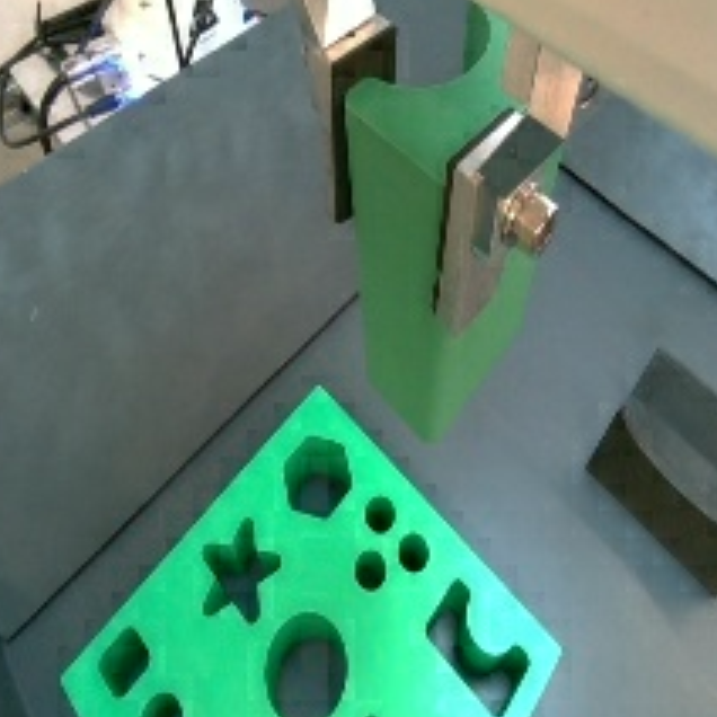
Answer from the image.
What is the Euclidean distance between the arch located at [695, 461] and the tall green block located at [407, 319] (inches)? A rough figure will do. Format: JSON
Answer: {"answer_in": 16}
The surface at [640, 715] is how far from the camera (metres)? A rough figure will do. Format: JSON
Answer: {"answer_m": 0.37}
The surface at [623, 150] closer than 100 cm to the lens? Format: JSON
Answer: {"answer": true}
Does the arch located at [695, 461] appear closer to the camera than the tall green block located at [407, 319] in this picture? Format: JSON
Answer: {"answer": false}
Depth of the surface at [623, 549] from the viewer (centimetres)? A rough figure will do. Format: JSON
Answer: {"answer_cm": 42}
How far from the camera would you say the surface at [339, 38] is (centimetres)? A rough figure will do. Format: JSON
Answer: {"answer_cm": 13}
